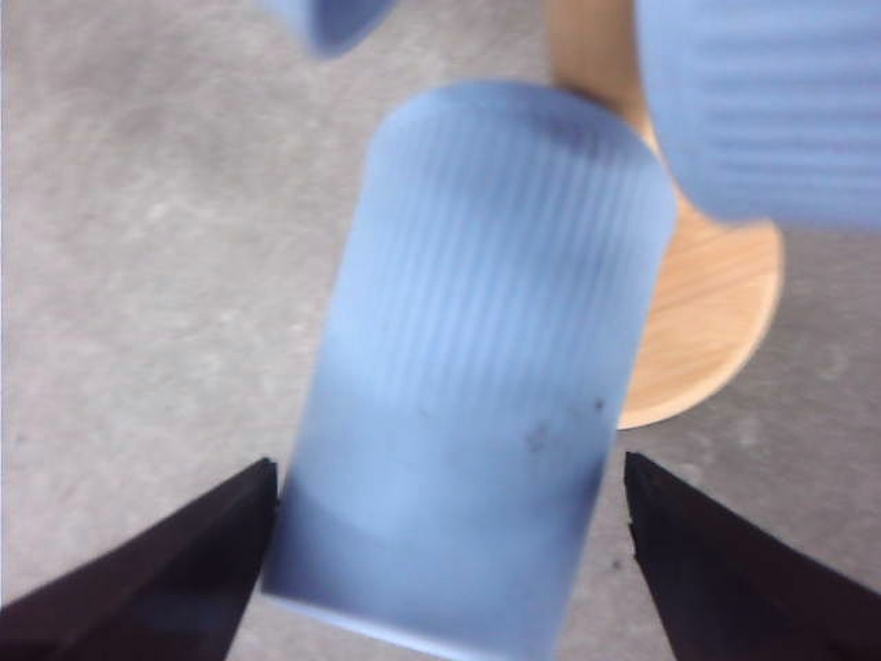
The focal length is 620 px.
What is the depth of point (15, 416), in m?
0.323
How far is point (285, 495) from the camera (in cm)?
11.9
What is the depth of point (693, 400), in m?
0.252
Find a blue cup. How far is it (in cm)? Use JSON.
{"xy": [515, 219], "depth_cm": 10.6}
